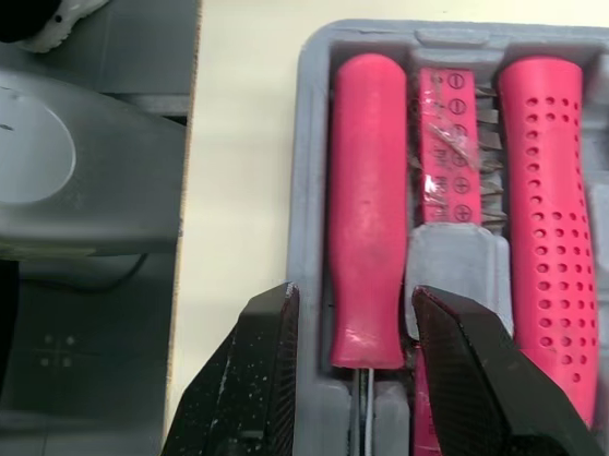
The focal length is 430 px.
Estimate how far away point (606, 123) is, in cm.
12.7
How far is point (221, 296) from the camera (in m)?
0.129
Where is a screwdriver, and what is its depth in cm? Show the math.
Location: (369, 119)
Edges: (333, 288), (399, 288)
Apparent span = 399 - 333 = 66 px
True span ≈ 1.7 cm
Distance from the camera = focal length × true span / apparent span = 430 × 1.7 / 66 = 11.1 cm
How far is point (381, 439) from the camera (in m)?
0.107
